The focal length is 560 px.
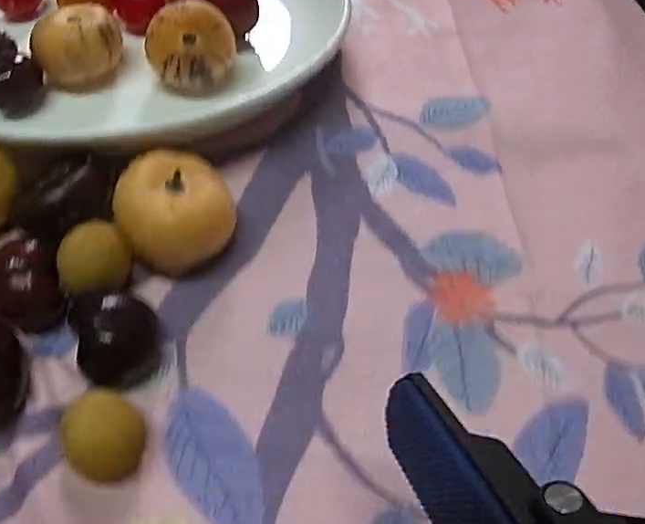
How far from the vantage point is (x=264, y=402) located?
18.0 cm

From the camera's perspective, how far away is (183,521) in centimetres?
15.1

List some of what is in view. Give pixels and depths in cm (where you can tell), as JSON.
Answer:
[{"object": "white plate", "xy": [285, 65]}, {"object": "pink tabletop", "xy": [531, 138], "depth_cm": 27.2}]

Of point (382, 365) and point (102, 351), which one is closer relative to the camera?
point (102, 351)

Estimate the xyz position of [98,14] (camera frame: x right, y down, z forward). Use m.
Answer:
(-0.104, -0.121, 0.237)

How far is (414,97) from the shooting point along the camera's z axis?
28.3cm

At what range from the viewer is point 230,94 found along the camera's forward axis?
0.849ft

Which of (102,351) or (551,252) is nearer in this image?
(102,351)

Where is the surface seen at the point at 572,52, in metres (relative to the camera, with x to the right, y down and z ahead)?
(0.173, -0.128, 0.326)

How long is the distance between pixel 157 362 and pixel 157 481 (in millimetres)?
42

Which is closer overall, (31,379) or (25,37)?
(31,379)

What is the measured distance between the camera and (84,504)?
14.6 cm

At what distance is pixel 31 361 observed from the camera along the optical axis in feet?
0.55

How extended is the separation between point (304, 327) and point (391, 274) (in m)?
0.04

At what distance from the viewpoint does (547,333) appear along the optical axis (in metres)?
0.20

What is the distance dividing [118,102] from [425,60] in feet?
0.57

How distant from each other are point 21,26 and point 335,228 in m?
0.23

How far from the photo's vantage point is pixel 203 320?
0.19 meters
